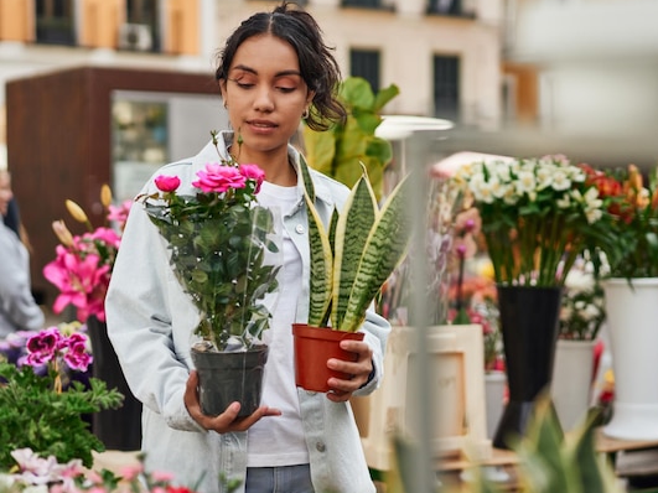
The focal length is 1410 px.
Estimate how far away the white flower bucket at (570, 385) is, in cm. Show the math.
Opposite edges: (575, 340), (567, 431)
Actual size ≈ 24.5 cm
Apparent size = √((575 - 567)² + (431 - 340)²) = 91 px
Depth = focal length × actual size / apparent size = 1410 × 24.5 / 91 = 379.6 cm
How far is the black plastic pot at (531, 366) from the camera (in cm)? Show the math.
Opposite edges: (512, 285), (508, 448)
Actual size ≈ 39.5 cm
Apparent size = √((512 - 508)² + (448 - 285)²) = 163 px
Depth = focal length × actual size / apparent size = 1410 × 39.5 / 163 = 341.7 cm
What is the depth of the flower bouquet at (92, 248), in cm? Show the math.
Opposite edges: (108, 185), (78, 320)
Actual size ≈ 31.3 cm
Apparent size = √((108 - 78)² + (320 - 185)²) = 138 px
Depth = focal length × actual size / apparent size = 1410 × 31.3 / 138 = 319.8 cm
